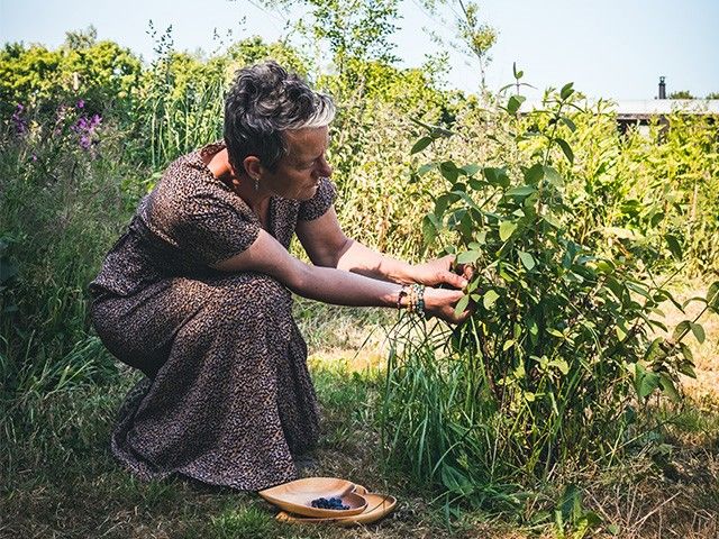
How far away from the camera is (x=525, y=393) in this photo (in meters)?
2.58

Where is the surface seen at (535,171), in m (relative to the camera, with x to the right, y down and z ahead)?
(0.45, -0.25, 2.40)

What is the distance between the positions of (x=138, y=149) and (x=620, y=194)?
3199 millimetres

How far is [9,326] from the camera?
3367 mm

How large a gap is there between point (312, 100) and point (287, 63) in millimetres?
4962

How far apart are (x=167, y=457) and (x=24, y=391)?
694mm

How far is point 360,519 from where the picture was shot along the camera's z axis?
251 cm

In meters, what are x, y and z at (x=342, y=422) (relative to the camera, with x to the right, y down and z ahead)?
(-0.06, 0.54, 3.34)

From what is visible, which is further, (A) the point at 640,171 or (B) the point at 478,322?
(A) the point at 640,171

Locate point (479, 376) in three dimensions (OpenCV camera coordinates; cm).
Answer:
(34, 31, 270)

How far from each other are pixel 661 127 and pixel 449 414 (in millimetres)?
4932

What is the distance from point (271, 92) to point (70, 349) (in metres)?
1.40

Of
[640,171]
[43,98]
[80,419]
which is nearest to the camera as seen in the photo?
[80,419]

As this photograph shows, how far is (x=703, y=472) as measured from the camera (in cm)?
283

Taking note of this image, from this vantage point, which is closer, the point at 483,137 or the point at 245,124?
the point at 245,124

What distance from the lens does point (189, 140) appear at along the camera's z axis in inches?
250

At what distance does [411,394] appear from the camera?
2787 mm

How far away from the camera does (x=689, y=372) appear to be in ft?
8.50

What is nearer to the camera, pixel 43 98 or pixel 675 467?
pixel 675 467

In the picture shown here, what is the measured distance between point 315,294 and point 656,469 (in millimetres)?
1111

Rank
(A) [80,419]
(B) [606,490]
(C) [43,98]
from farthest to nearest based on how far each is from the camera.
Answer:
1. (C) [43,98]
2. (A) [80,419]
3. (B) [606,490]

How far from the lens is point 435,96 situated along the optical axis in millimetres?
8922

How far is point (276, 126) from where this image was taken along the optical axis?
8.82ft
